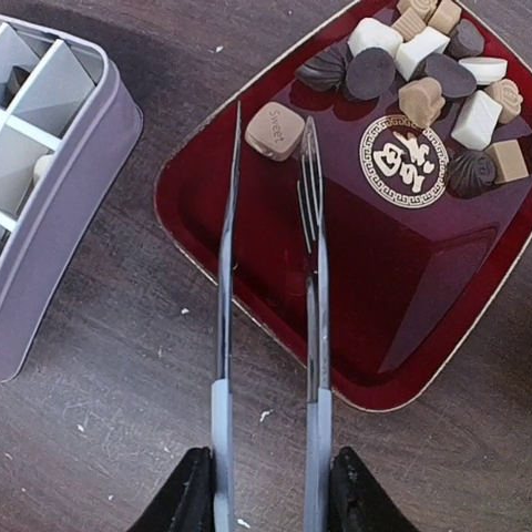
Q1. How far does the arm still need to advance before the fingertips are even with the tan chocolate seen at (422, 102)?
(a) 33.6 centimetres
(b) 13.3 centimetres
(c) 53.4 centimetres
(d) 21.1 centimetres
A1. b

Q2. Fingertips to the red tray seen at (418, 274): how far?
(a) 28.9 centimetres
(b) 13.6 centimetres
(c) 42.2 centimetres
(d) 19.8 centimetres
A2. b

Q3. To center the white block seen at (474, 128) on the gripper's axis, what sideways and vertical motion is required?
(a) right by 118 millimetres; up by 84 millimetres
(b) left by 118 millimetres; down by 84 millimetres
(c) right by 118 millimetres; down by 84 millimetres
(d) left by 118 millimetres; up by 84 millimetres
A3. a

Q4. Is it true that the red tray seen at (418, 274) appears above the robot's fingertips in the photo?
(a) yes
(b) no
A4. a

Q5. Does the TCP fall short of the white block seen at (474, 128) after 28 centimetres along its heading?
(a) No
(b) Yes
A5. a

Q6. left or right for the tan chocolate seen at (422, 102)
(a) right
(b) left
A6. a

